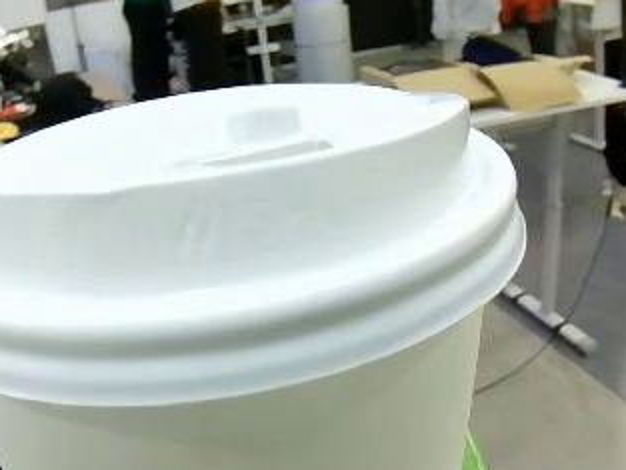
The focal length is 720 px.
### Please tell me the depth of the surface at 535,151 as seen from the camera. Use centimeters. No need to be exact. Format: JSON
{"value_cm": 427}

### Let me know whether the surface at 539,303 is farther from the camera than 400 centimeters. Format: JSON
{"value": false}

### How far apart, point to point, are the surface at 569,319 and the surface at 473,99? Use centimeters. No need to be exact. Format: JSON
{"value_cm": 114}

### how far is it the surface at 539,303 to the surface at 103,53
Use centimeters. No need to be exact. Format: JSON
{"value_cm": 460}

### the surface at 523,429 vs the surface at 421,23, which is further away
Format: JSON
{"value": "surface at 421,23"}

### The surface at 473,99 is how far from the camera? Use centimeters. No need to be exact. Format: JSON
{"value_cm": 183}

